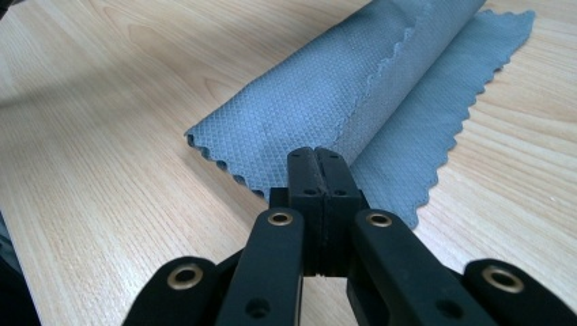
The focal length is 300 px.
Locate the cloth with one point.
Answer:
(327, 102)

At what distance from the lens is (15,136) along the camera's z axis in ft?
0.634

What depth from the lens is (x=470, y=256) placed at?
12.4 cm

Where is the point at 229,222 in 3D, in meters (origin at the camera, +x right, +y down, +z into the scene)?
(-0.028, 0.029, 0.144)

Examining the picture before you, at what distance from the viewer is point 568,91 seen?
0.179 meters

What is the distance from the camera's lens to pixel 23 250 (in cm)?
14.2

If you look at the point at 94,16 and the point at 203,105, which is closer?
the point at 203,105

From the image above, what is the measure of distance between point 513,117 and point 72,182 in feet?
0.837

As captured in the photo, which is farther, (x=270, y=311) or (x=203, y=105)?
(x=203, y=105)

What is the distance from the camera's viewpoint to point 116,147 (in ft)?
0.590

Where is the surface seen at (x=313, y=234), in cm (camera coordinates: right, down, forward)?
(0.7, 1.9, 7.9)

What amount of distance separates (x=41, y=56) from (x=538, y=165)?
0.368m

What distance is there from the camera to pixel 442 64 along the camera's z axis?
20.1 cm

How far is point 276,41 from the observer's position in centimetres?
23.9

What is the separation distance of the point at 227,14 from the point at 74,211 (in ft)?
0.694

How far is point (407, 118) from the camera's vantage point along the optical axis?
0.569 ft

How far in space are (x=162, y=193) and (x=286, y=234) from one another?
113 mm

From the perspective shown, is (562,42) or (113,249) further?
(562,42)
